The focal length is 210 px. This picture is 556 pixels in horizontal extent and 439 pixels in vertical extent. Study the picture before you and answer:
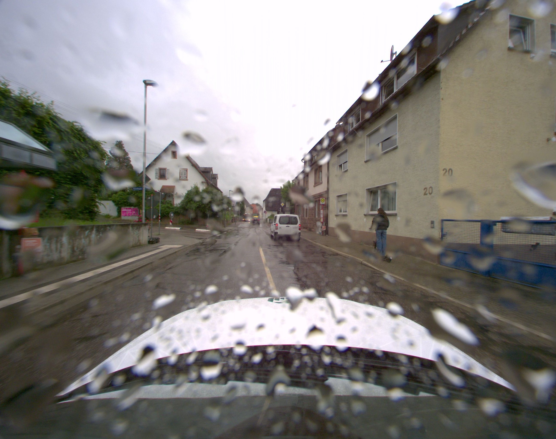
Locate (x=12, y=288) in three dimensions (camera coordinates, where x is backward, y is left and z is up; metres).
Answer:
(-4.09, 5.30, -1.36)

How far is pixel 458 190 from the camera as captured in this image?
7038 mm

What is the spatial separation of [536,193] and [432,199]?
4070 mm

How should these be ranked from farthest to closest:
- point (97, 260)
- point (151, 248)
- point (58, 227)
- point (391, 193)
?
point (391, 193), point (151, 248), point (97, 260), point (58, 227)

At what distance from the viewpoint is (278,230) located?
44.6ft

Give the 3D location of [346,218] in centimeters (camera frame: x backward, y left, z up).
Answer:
(-1353, -418, 2)

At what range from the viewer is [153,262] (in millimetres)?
6733

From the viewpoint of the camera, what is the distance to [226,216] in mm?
33695

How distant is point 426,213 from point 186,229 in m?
20.2

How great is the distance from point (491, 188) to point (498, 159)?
3.51 ft

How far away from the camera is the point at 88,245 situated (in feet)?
22.1

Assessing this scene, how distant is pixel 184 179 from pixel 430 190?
29.0m

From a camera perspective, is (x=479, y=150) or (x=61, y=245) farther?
(x=479, y=150)

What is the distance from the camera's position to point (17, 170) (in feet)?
13.8

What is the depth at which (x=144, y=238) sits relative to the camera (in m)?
10.1

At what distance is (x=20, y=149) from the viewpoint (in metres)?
3.61

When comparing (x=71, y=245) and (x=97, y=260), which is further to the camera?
(x=97, y=260)

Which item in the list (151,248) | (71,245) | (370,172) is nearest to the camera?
(71,245)

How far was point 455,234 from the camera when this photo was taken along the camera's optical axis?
6.95 meters

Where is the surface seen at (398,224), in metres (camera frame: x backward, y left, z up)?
(-8.80, -4.92, -0.25)

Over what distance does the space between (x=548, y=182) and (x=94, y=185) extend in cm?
1836

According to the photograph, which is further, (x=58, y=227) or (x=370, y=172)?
(x=370, y=172)

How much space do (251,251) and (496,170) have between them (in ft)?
31.3
